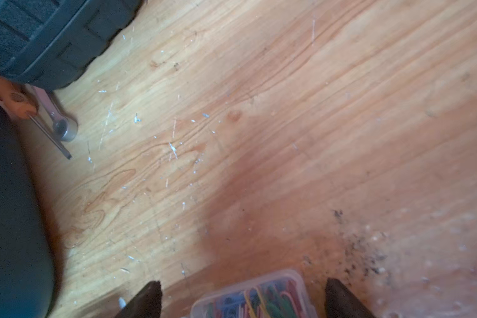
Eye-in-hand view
left or right from the gripper to the tool handle - Left
up/down move to align with the tool handle (tool frame) - 6.6 cm up
the tool handle approach depth from the gripper tips - 14.3 cm
